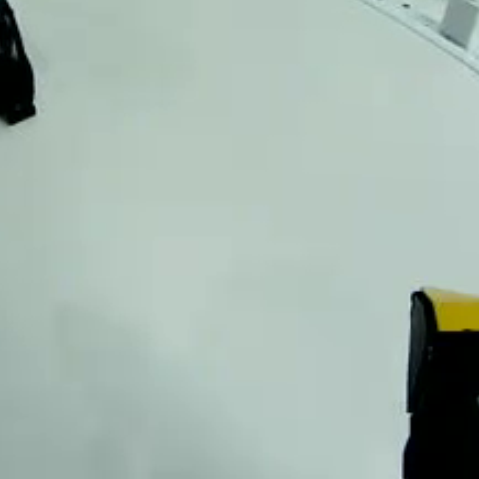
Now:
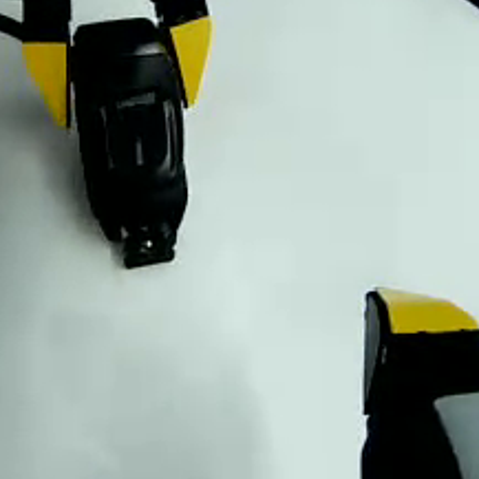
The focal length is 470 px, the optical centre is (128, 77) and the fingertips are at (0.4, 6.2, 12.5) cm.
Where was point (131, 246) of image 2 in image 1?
[7, 110]
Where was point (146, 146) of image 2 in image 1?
[0, 39]
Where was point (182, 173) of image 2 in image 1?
[25, 55]
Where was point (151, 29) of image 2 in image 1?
out of view
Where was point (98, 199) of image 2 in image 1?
out of view
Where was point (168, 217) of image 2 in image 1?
[26, 84]
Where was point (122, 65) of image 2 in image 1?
out of view
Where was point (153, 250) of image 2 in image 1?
[21, 109]
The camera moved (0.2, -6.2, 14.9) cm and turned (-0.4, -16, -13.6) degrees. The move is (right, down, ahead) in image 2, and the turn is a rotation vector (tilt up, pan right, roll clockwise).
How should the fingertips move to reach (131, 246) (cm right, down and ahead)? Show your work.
In image 1: (7, 110)
Lens distortion: small
Without the rotation = (7, 110) rotated by (0.4, 16, 13.6) degrees = (136, 93)
Parallax in y = 93 - 246 = -153 px
Pixels from centre = 93 - 77 = 16 px
Depth = (focal length * move down - pixels from centre * move ahead) / parallax = (470 * (-6.2) - 16 * 14.9) / (-153) = (-2914 - 238.4) / (-153) = -3152.4 / (-153) = 20.6 cm
Right of the camera ≈ 0.2 cm
Down from the camera ≈ 7.8 cm
Offset = (right, down, depth) - fingertips = (0.2, 7.8, 20.6) - (0.4, 6.2, 12.5) = (-0.2, 1.6, 8.1) cm
Between the fingers? no
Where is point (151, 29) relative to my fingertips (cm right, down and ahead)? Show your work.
In image 1: out of view, so can't triangulate
Estimated depth ≈ 20.3 cm
Right of the camera = (x - centre x) * depth / focal length = (151 - 128) * 20.3 / 470 = 1.0 cm
Down from the camera = (y - centre y) * depth / focal length = (29 - 77) * 20.3 / 470 = -2.1 cm
Offset = (right, down, depth) - fingertips = (1.0, -2.1, 20.3) - (0.4, 6.2, 12.5) = (0.6, -8.3, 7.8) cm
Between the fingers? no
